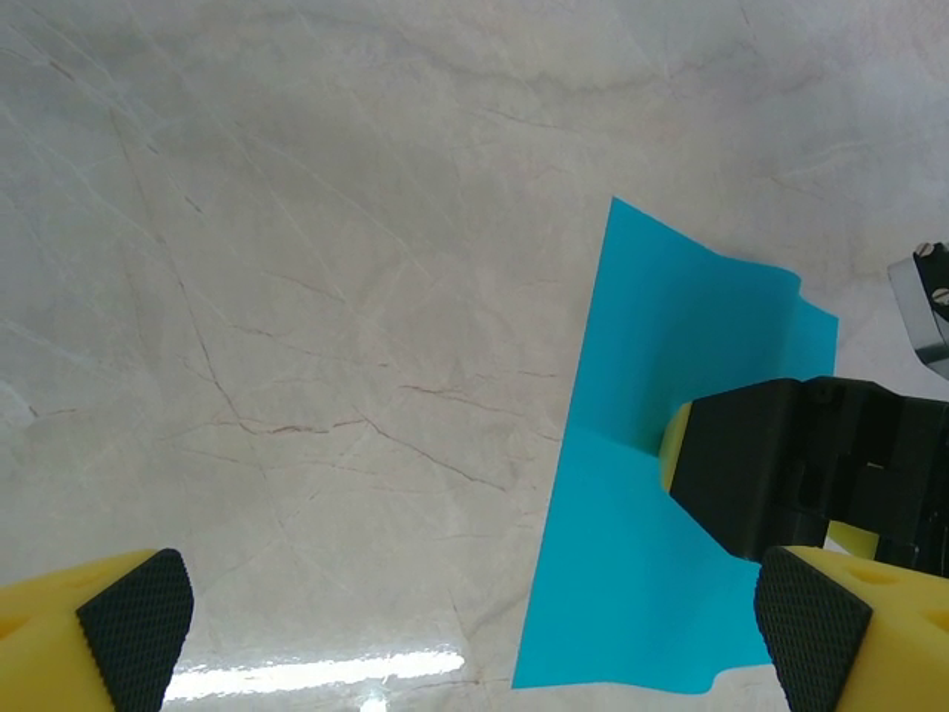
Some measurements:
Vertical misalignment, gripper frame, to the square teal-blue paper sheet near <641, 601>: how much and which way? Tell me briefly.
Moving 0.128 metres down aligns it.

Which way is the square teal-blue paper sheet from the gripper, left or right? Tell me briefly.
I'm going with right.

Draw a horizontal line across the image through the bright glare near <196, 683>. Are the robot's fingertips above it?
Yes.

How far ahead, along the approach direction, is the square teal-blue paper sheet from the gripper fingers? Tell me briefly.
Looks like 0.107 metres.

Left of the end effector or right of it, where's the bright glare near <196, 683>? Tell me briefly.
Left!

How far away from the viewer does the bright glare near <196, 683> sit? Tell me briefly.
About 0.154 metres.

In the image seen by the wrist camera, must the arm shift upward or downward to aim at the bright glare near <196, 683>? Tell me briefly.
Down.

